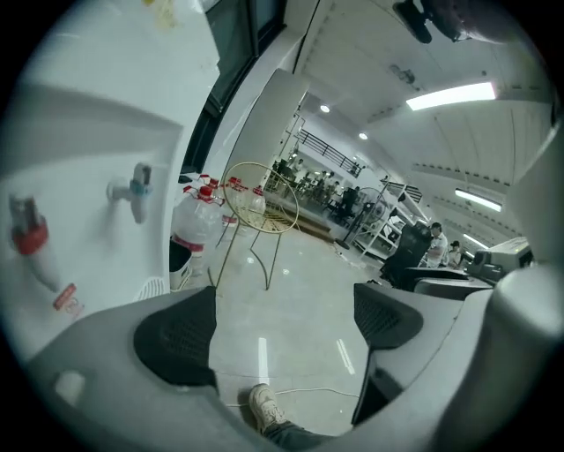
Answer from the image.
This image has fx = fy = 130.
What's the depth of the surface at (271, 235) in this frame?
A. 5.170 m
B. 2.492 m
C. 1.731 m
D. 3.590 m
C.
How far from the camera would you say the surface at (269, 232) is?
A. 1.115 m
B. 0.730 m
B.
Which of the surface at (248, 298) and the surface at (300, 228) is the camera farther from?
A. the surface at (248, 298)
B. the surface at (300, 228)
B.
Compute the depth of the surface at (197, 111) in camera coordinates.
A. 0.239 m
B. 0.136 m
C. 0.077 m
B.
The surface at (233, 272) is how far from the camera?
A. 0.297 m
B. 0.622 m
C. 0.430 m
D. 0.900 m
D.
